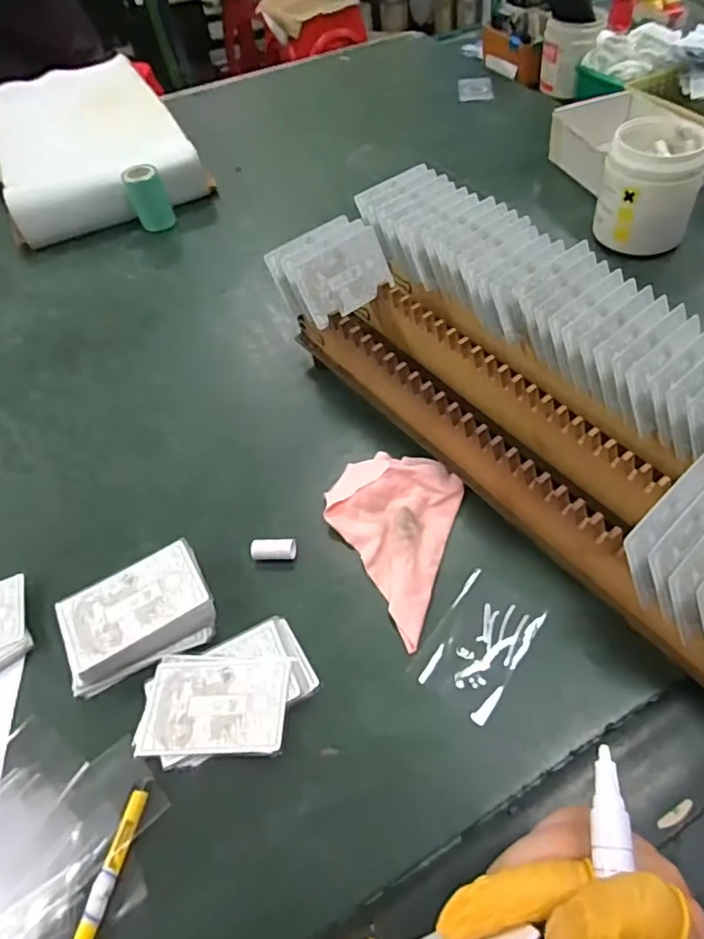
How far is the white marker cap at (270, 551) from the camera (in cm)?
41.4
